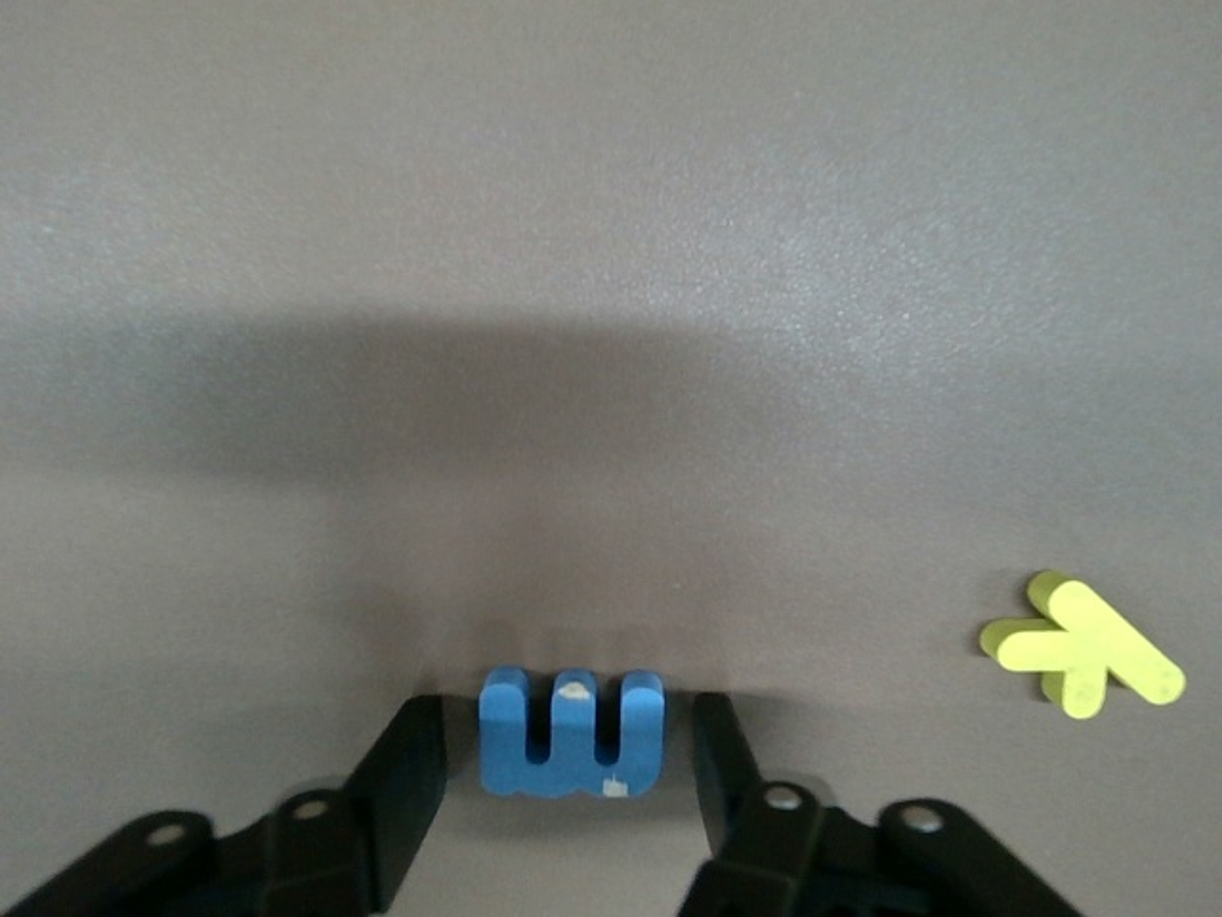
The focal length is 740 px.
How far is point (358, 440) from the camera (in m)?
0.142
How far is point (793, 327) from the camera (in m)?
0.139
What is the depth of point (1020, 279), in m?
0.137
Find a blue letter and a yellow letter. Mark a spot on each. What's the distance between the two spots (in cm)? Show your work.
Blue letter: pixel (569, 732), depth ~ 14.4 cm
Yellow letter: pixel (1081, 644), depth ~ 14.1 cm
Difference across the image ~ 10.0 cm
Depth difference = 14.4 - 14.1 = 0.3 cm
Distance = sqrt(difference across the image**2 + depth difference**2) = sqrt(10.0**2 + 0.3**2) = 10.0 cm
